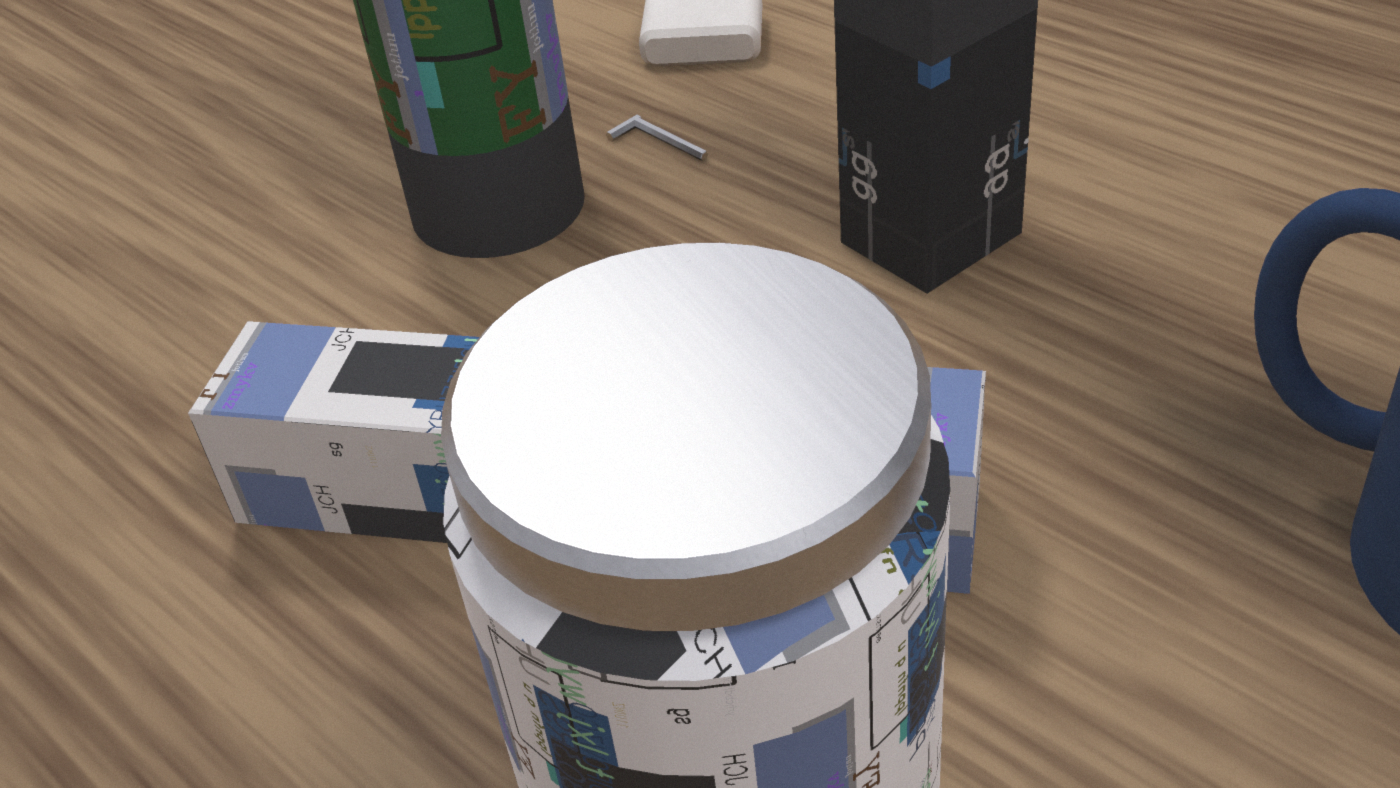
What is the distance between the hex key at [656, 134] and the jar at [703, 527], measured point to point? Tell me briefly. My estimate is 0.351 m.
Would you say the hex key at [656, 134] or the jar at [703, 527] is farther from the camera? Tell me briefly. That's the hex key.
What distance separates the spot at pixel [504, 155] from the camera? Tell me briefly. 0.472 m, roughly.
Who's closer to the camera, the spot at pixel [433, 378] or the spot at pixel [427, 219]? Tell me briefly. The spot at pixel [433, 378] is closer.
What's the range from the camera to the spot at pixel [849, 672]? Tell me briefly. It's 0.221 m away.
